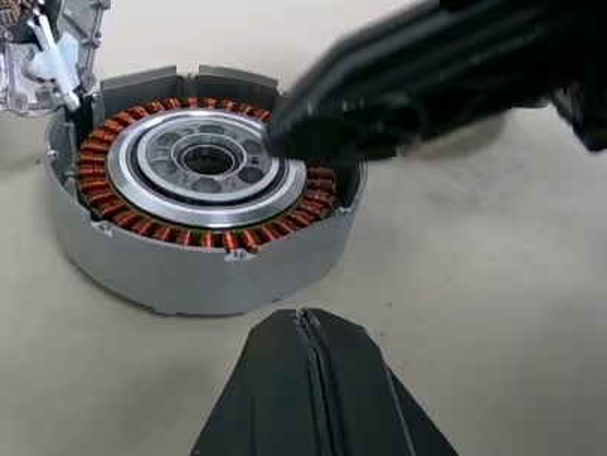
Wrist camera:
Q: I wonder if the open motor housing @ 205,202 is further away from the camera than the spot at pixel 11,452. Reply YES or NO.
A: YES
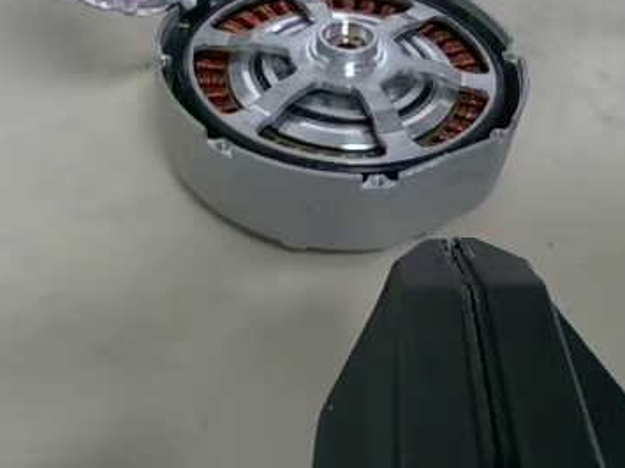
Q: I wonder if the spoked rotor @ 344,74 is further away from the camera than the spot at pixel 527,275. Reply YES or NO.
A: YES
